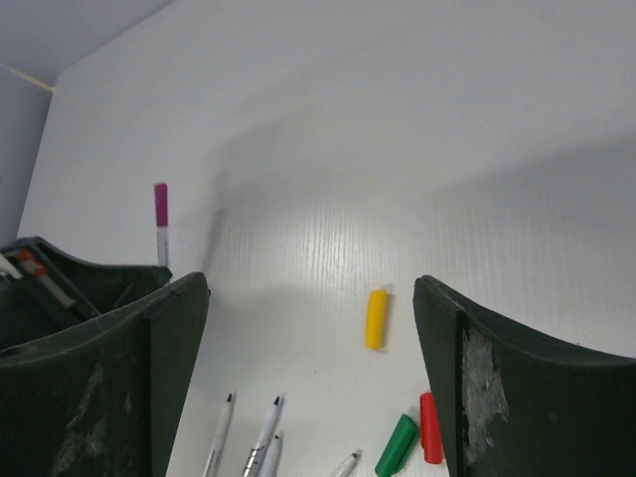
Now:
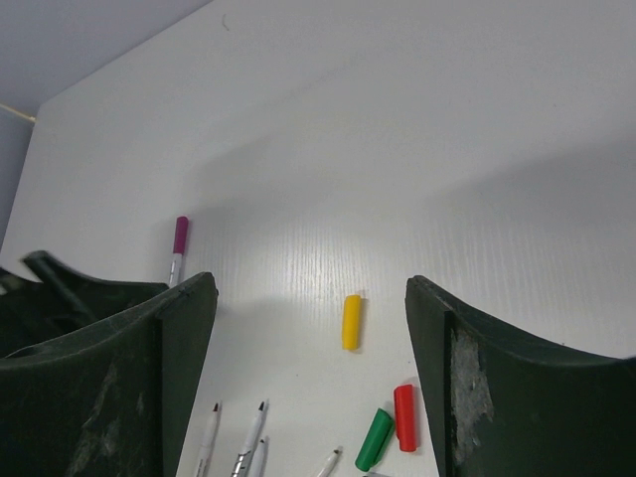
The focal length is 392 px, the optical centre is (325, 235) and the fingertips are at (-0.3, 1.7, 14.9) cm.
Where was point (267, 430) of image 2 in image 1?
[282, 426]
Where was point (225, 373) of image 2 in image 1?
[239, 363]
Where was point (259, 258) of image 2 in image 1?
[278, 244]
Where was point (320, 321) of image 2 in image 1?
[342, 315]
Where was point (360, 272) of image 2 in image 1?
[387, 265]
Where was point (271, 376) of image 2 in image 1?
[288, 369]
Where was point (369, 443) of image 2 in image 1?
[391, 450]
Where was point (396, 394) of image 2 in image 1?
[422, 400]
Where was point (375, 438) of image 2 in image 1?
[397, 445]
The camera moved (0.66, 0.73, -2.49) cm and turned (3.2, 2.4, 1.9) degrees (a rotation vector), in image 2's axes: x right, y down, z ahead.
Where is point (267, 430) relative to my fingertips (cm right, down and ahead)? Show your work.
In image 1: (282, 426)
Lens distortion: small
Without the rotation = (282, 426) rotated by (-3.2, -2.4, -1.9) degrees = (271, 457)
Shift in y = 457 − 430 = 27 px
Pixels from centre = 457 − 235 = 222 px
Depth = (focal length × move down − pixels from centre × move ahead) / shift = (392 × 0.73 − 222 × (-2.49)) / 27 = (286.16 − (-552.78)) / 27 = 838.94 / 27 = 31.1 cm
Right of the camera = (x − centre x) × depth / focal length = (267 − 325) × 31.1 / 392 = -4.6 cm
Down from the camera = (y − centre y) × depth / focal length = (430 − 235) × 31.1 / 392 = 15.5 cm
Offset = (right, down, depth) − fingertips = (-4.6, 15.5, 31.1) − (-0.3, 1.7, 14.9) = (-4.3, 13.8, 16.2) cm
Between the fingers? no
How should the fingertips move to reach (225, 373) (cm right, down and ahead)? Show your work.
In image 1: (239, 363)
Lens distortion: small
Without the rotation = (239, 363) rotated by (-3.2, -2.4, -1.9) degrees = (224, 392)
Shift in y = 392 − 373 = 19 px
Pixels from centre = 392 − 235 = 157 px
Depth = (focal length × move down − pixels from centre × move ahead) / shift = (392 × 0.73 − 157 × (-2.49)) / 19 = (286.16 − (-390.93)) / 19 = 677.09 / 19 = 35.6 cm
Right of the camera = (x − centre x) × depth / focal length = (225 − 325) × 35.6 / 392 = -9.1 cm
Down from the camera = (y − centre y) × depth / focal length = (373 − 235) × 35.6 / 392 = 12.5 cm
Offset = (right, down, depth) − fingertips = (-9.1, 12.5, 35.6) − (-0.3, 1.7, 14.9) = (-8.8, 10.8, 20.7) cm
Between the fingers? no
